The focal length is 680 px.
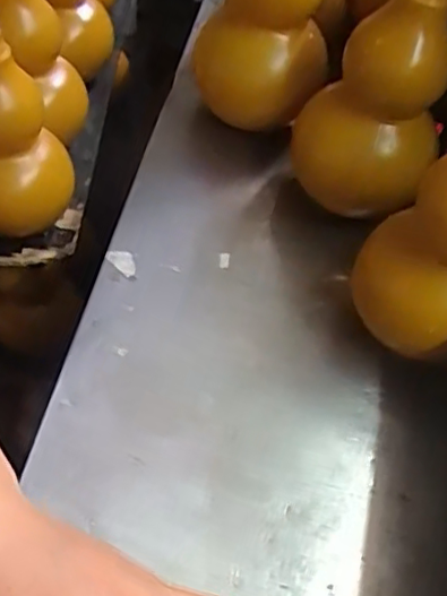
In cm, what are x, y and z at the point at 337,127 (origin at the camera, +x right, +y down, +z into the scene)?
(7.7, -11.3, 49.6)

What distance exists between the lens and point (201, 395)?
1.392ft

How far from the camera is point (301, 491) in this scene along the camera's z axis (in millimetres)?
393

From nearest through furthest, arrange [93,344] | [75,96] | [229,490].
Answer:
[229,490]
[93,344]
[75,96]

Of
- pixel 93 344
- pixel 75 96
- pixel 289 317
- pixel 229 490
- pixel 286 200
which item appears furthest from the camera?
pixel 75 96

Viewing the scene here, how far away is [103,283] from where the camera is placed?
1.534 ft

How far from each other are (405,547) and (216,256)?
23.3 cm

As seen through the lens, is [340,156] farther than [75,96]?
No

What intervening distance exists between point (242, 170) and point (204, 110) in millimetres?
59

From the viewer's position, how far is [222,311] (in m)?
0.474

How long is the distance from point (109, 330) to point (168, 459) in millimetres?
98

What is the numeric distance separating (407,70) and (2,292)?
42.6 cm

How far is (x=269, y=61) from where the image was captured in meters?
0.532

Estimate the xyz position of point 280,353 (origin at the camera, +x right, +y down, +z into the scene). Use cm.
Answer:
(3.7, 3.9, 46.2)

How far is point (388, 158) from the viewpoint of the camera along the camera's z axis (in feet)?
1.598

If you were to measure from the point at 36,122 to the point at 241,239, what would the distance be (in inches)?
6.93

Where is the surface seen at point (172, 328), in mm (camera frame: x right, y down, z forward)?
(-34, 21, 455)

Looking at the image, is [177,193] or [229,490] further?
[177,193]

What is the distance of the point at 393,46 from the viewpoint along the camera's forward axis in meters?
0.434

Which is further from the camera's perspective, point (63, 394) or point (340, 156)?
point (340, 156)

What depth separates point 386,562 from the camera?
14.73 inches

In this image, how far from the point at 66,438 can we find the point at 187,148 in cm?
27.8

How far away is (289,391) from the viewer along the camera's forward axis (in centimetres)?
44.0
